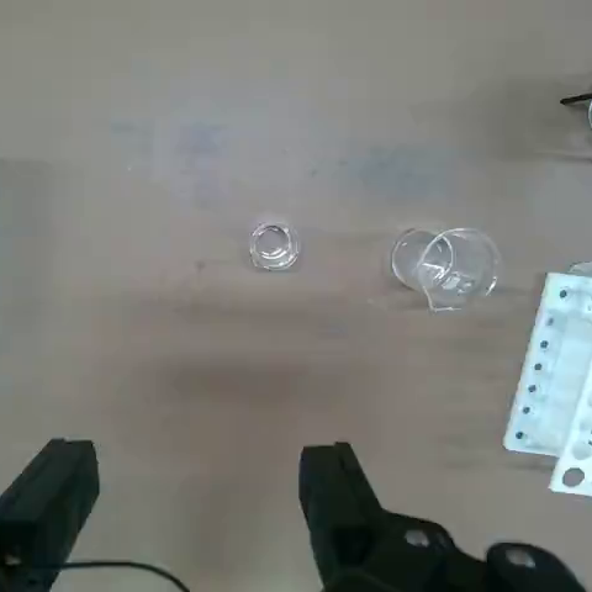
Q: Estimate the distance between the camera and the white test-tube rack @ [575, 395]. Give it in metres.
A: 0.504
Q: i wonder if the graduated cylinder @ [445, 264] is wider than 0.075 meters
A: Yep
